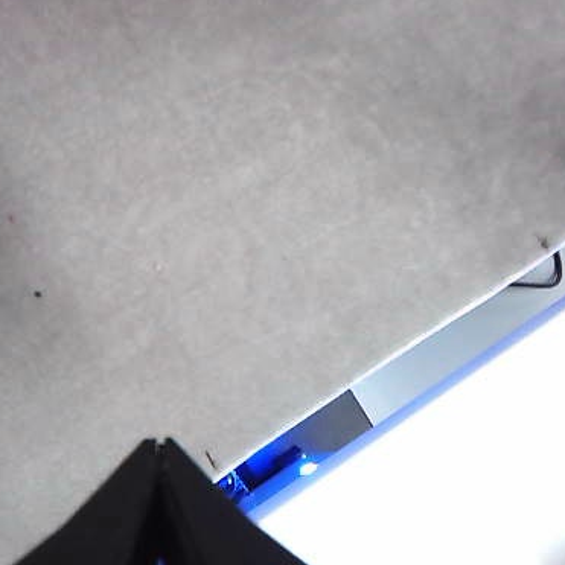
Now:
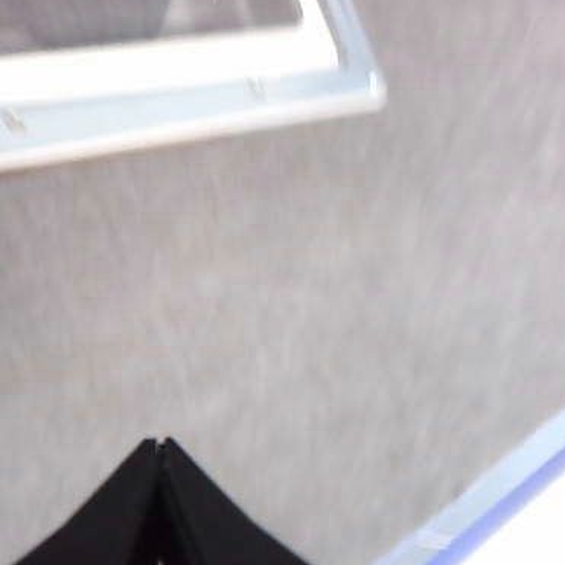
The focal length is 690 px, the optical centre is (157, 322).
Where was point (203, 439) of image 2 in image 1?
[239, 204]
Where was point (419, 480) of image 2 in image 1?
[497, 234]
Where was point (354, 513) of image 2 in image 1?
[417, 269]
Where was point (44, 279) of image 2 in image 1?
[63, 70]
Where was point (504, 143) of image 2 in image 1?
out of view
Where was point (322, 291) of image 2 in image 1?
[362, 52]
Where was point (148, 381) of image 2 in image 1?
[176, 154]
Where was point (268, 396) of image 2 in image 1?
[308, 160]
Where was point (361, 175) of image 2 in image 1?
out of view
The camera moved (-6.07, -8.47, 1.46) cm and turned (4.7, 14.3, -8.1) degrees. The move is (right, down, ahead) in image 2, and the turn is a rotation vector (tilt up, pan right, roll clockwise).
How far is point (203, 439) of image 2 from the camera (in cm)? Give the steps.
Same point in image 1: (239, 204)
Lens distortion: small
Corrected for the turn = (239, 204) rotated by (-4.7, -14.3, 8.1) degrees = (78, 262)
Parallax in y = 262 - 439 = -177 px
Pixels from centre = 262 - 322 = -60 px
Depth = (focal length * move down - pixels from centre * move ahead) / parallax = (690 * (-8.47) - (-60) * 1.46) / (-177) = (-5844.3 - (-87.6)) / (-177) = -5756.7 / (-177) = 32.5 cm
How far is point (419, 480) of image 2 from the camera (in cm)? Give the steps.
Same point in image 1: (497, 234)
Lens distortion: small
Corrected for the turn = (497, 234) rotated by (-4.7, -14.3, 8.1) degrees = (306, 329)
Parallax in y = 329 - 480 = -151 px
Pixels from centre = 329 - 322 = 7 px
Depth = (focal length * move down - pixels from centre * move ahead) / parallax = (690 * (-8.47) - 7 * 1.46) / (-151) = (-5844.3 - 10.22) / (-151) = -5854.52 / (-151) = 38.8 cm
